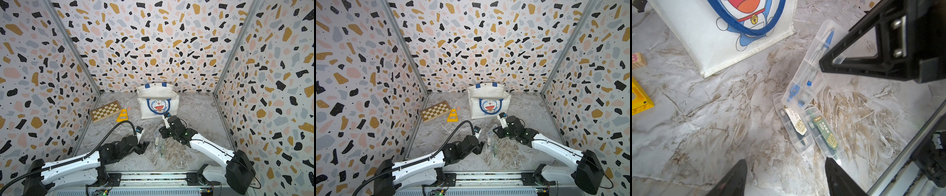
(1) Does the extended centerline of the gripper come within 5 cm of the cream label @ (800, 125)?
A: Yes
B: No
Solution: B
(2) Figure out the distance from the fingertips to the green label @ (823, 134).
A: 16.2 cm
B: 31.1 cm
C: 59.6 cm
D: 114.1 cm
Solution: A
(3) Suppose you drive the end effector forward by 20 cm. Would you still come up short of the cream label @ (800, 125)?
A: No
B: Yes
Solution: A
